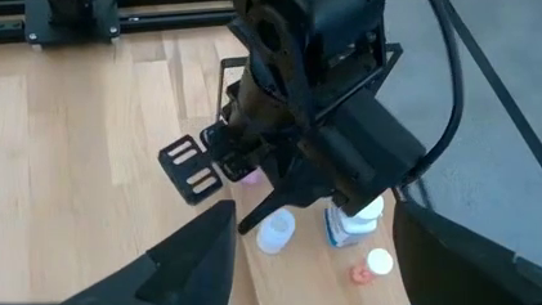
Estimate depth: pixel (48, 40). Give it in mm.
Roughly 573 mm
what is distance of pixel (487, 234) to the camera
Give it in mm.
Roughly 1540 mm
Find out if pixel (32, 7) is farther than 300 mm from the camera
Yes
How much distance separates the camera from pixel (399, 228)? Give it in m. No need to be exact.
Roughly 0.10 m
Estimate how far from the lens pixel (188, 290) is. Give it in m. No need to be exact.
Roughly 0.07 m
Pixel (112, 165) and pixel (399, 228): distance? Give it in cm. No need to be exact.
Roughly 49 cm
